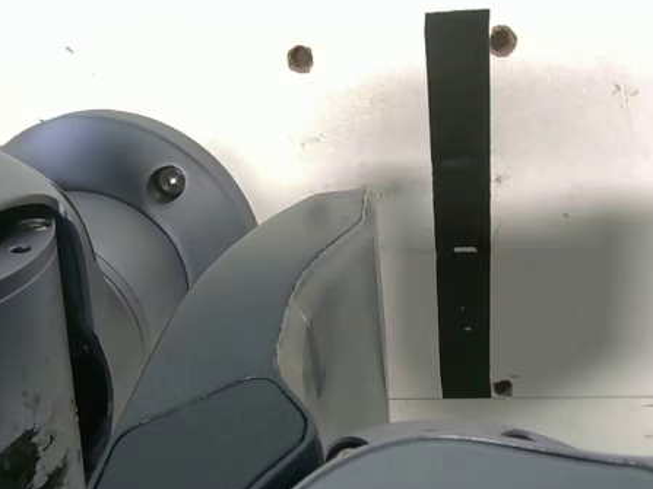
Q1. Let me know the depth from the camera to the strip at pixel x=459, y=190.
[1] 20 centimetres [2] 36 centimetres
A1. 1

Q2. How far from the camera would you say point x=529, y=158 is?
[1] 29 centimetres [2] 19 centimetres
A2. 2

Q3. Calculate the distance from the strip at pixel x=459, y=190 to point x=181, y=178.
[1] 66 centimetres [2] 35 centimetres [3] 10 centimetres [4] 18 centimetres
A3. 3

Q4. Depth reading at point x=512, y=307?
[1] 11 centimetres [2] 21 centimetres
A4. 2

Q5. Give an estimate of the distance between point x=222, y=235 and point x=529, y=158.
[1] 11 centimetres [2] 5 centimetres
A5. 1

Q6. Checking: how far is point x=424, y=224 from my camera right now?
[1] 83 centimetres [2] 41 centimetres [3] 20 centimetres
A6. 3

